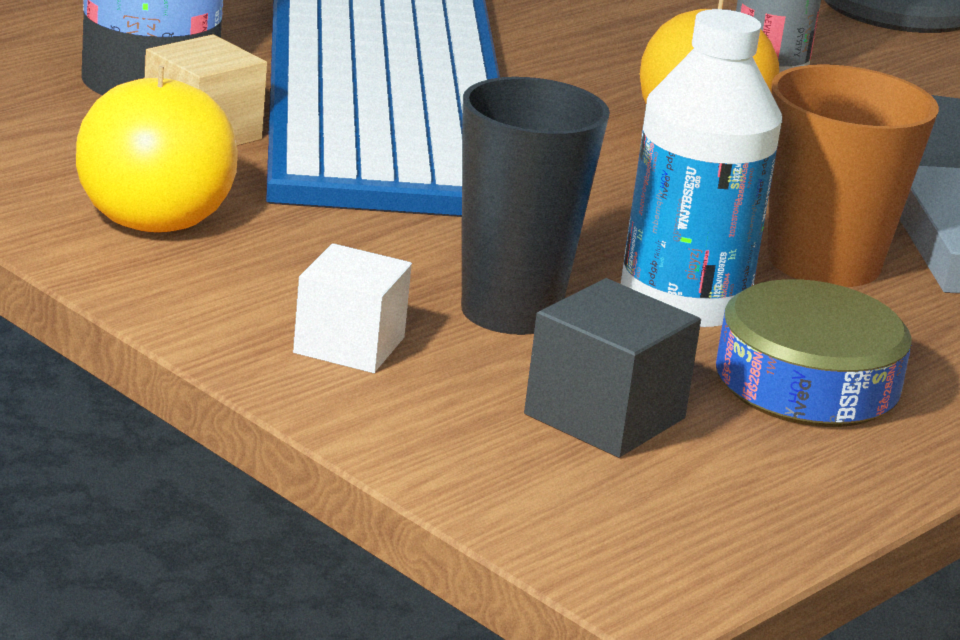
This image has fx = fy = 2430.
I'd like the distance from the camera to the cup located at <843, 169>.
1.17 meters
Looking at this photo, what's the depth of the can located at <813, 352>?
1.07 meters
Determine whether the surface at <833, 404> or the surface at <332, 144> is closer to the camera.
the surface at <833, 404>
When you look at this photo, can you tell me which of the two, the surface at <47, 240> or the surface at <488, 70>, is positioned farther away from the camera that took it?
the surface at <488, 70>
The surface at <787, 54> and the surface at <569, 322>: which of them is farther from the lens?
the surface at <787, 54>
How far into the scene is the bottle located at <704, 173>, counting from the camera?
1.12 meters
